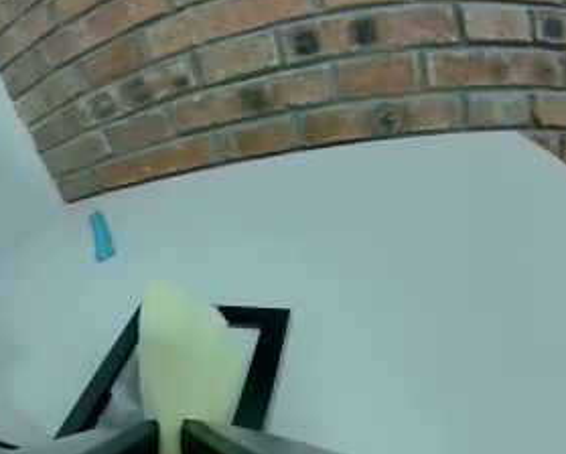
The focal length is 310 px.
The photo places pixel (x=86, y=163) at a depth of 47.4cm.
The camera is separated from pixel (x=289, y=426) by 13.4cm.
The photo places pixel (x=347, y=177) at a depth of 36.7cm.
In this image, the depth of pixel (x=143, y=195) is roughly 44.6cm.
